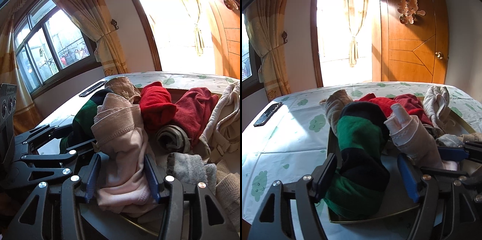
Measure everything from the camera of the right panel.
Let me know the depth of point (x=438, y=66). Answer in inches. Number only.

26.8

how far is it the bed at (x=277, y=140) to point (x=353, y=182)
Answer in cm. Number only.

22.5

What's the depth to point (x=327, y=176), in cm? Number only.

7.6

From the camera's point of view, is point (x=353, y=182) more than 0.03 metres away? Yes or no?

yes

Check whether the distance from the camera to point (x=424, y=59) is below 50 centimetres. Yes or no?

no

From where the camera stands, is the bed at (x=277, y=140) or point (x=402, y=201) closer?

point (x=402, y=201)

